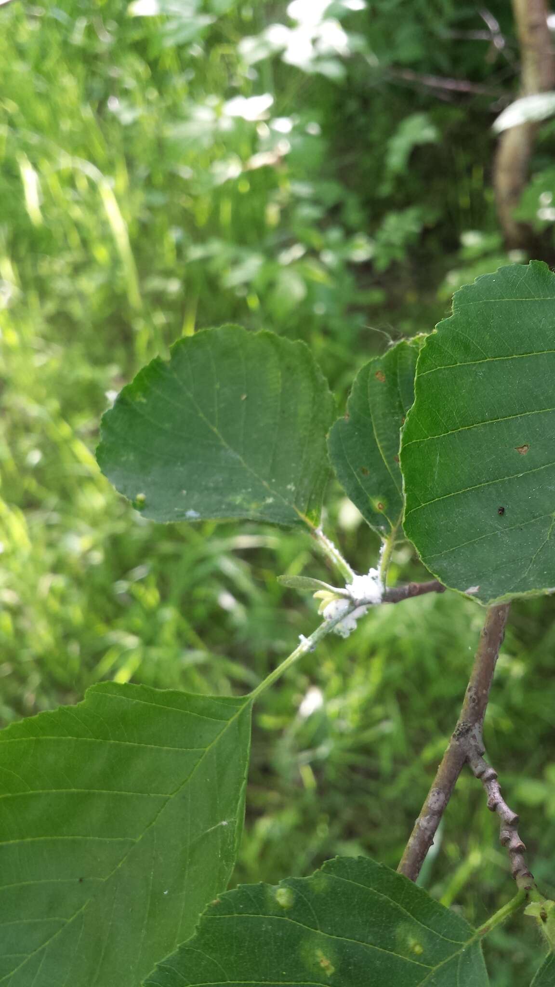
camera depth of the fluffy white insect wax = 26.8 centimeters.
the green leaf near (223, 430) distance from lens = 30.8 centimeters.
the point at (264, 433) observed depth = 30.3 centimeters.
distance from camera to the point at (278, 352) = 30.2 centimeters.
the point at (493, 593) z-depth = 22.1 centimeters.
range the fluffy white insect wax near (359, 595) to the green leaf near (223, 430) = 6.9 centimeters.
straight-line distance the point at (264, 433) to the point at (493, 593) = 10.3 centimeters.
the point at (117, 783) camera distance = 25.2 centimeters.
